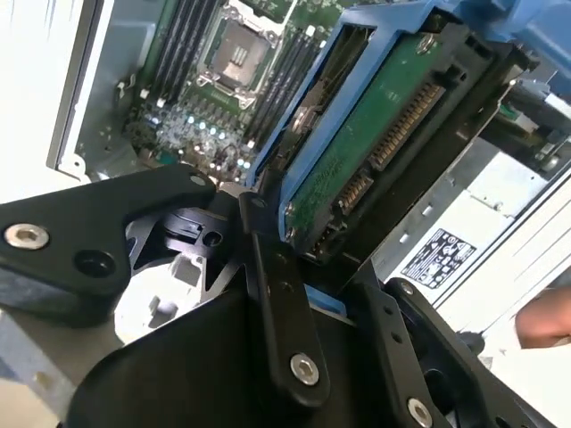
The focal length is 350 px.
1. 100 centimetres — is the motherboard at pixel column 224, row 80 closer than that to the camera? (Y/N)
Y.
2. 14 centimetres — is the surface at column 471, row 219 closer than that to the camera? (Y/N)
N.
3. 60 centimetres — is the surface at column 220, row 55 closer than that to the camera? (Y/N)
Y.
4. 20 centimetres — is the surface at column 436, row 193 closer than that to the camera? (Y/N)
N.
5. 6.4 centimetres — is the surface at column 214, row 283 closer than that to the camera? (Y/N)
N.
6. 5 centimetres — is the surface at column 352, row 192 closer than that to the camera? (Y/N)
N.
